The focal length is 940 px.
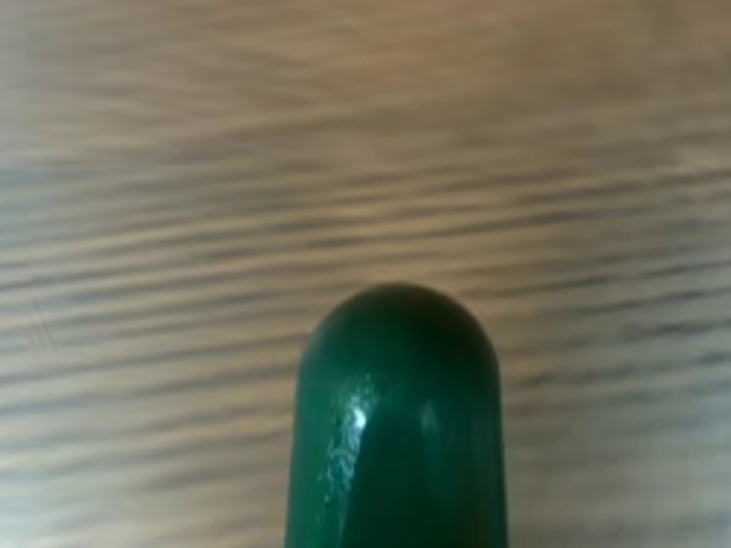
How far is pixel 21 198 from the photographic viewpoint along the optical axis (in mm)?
101

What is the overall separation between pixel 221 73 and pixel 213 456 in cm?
4.4

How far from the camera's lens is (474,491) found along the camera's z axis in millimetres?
79

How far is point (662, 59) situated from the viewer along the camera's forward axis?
93mm

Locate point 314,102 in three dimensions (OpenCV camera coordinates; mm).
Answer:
(-5, -17, 96)

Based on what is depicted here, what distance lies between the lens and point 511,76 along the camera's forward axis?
9.4 cm

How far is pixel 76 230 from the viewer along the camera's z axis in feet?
0.33

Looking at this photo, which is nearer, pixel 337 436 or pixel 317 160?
pixel 337 436

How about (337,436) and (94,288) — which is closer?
(337,436)

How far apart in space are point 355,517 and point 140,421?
0.135 feet

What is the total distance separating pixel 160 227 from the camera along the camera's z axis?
101 mm

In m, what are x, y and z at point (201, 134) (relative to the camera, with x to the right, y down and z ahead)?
(-0.017, -0.014, 0.098)

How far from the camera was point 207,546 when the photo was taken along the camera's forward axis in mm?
115

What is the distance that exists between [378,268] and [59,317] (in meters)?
0.04

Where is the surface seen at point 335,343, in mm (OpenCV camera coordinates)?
(-2, 6, 79)

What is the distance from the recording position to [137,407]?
0.356 feet

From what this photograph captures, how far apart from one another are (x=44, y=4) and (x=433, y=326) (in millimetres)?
51

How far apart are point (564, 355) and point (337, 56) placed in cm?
4.0

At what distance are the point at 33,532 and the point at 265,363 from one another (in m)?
0.04

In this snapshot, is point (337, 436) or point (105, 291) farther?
point (105, 291)

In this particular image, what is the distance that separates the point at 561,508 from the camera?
0.11m
